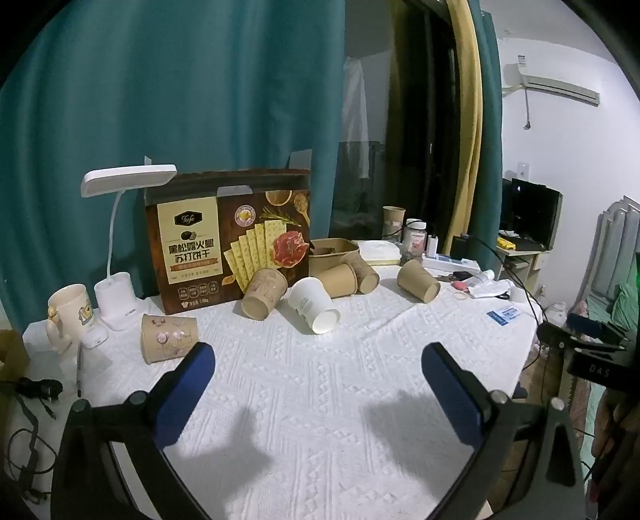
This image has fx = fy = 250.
Which is the smaller object in reality, the cracker box at [216, 228] or the white cup at [310, 299]?
A: the cracker box
B: the white cup
B

Choose right or left: which way should the white desk lamp move to be centred horizontally in this photo?
A: left
B: right
B

Moving the white cup at [310, 299] toward the white desk lamp: is that a move to the left or to the right in this view?
A: right
B: left
B

which way does the white desk lamp need to move to get to the brown cup at [267, 286]? left or right?
A: left
B: right
B

